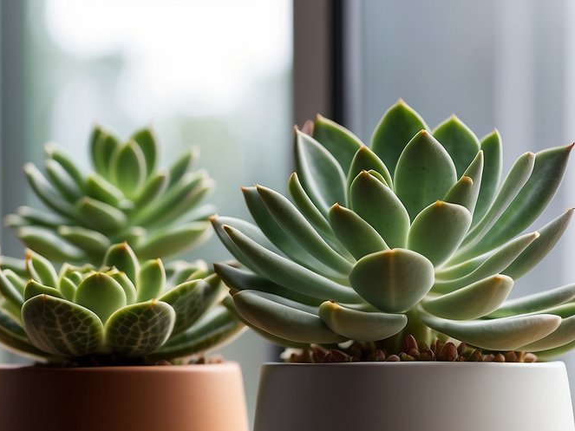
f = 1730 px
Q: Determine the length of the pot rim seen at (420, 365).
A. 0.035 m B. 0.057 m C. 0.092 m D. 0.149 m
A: C. 0.092 m
